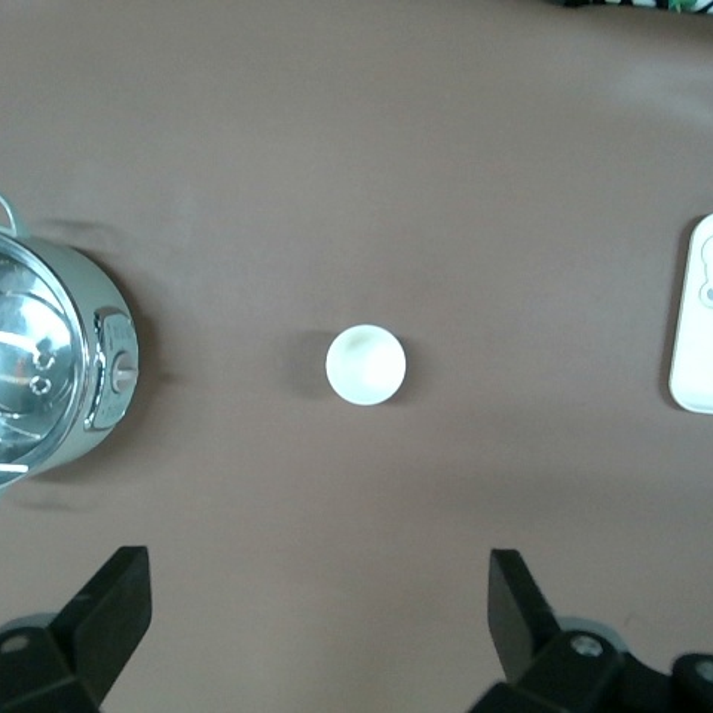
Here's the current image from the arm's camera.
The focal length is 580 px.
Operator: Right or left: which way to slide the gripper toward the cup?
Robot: Right
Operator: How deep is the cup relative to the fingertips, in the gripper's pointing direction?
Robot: 42 cm
